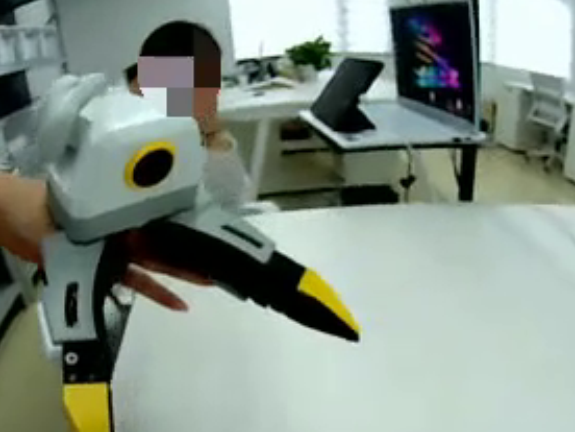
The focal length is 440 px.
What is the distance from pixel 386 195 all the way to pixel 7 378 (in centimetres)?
195.5

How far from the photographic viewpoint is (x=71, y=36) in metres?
3.642

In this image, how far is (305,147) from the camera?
4.094 m

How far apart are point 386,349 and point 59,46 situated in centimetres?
338.2

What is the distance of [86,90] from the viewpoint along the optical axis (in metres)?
0.199

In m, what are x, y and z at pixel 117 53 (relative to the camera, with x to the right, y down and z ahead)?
(-1.509, -1.630, 3.761)

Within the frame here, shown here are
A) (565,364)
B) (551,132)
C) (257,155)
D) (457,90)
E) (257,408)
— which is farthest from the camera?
(551,132)

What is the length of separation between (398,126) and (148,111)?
66.4 centimetres

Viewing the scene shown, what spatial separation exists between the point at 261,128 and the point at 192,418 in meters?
1.885

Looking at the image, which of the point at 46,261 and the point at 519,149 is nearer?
the point at 46,261

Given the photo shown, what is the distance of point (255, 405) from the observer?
1.054ft

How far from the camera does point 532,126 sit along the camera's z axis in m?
3.877

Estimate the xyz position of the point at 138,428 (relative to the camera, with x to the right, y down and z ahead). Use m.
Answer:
(-0.119, 0.161, 0.302)

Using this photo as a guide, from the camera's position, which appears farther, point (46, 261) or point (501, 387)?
point (501, 387)

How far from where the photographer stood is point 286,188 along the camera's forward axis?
10.456ft

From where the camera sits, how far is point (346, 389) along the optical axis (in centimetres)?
33.4

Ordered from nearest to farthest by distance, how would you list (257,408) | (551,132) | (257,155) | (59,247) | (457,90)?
(59,247), (257,408), (457,90), (257,155), (551,132)

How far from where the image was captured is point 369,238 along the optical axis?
59.3 centimetres

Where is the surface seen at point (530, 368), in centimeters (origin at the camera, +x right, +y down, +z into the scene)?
(22.4, 12.3, 34.3)

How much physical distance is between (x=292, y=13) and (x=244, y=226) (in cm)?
413.8

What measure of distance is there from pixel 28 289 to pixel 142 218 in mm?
2026

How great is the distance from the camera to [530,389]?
32.0cm

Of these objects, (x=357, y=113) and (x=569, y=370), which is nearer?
(x=569, y=370)
